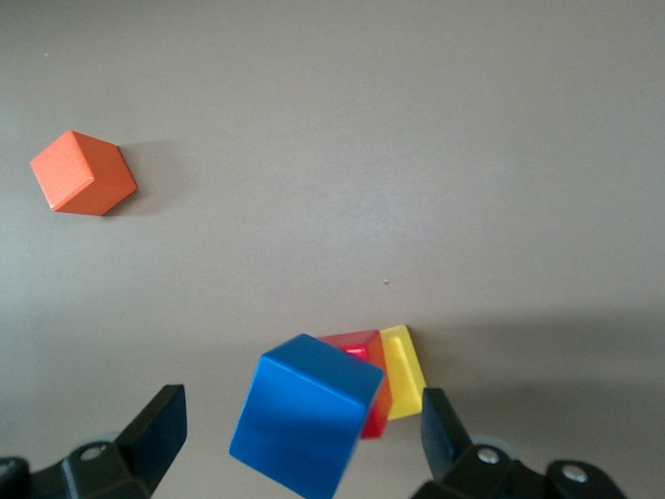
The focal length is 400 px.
Input: how about the surface at (86, 394), is it farther than 0.8 meters from the camera
Output: No
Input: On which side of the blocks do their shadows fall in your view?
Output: The right side.
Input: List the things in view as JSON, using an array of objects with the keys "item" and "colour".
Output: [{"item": "block", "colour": "orange"}, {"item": "block", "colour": "blue"}, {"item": "block", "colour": "red"}, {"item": "block", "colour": "yellow"}, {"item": "gripper fingers", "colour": "black"}, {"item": "flat surface", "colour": "grey"}]
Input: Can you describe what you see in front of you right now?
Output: I'm looking at a plain grey surface with an orange block on its own towards the upper left. Near the bottom, a blue block is in front of a red one and a yellow one, close together. The black fingers of my gripper show at the lower left and lower right.
Input: Which is farther out, the surface at (422, 137) or the tilted blue cube located at (306, 428)?
Output: The surface at (422, 137)
Input: If I drew a straight line from the tilted blue cube located at (306, 428) to the surface at (484, 400), how long would it be?
Output: 0.17 meters
Input: Could you estimate how far the surface at (19, 359) is from the camera?
Output: 0.40 meters
